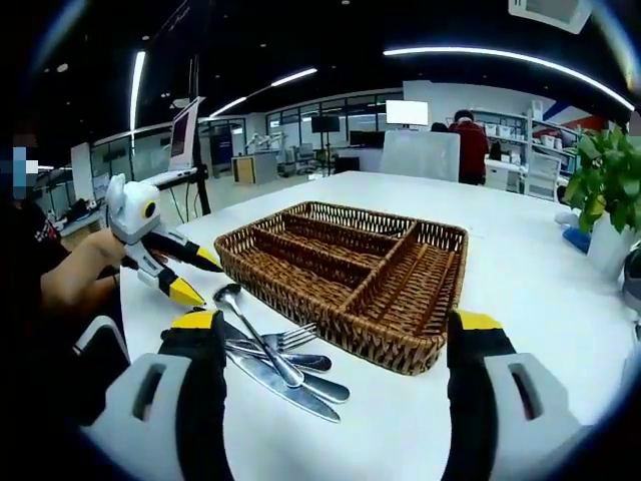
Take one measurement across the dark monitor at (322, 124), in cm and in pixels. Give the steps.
Real size ≈ 48.9 cm
Opposite edges: (311, 124), (339, 124)
Size in the image = 339 - 311 = 28 px
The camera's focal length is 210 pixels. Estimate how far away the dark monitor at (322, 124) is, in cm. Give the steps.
Distance = focal length × real size / size in the image = 210 × 48.9 / 28 = 366.8 cm
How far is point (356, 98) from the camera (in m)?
4.897
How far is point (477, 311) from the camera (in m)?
0.207
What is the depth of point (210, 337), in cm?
7.5
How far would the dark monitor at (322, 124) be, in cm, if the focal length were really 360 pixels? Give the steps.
Distance = focal length × real size / size in the image = 360 × 48.9 / 28 = 628.7 cm
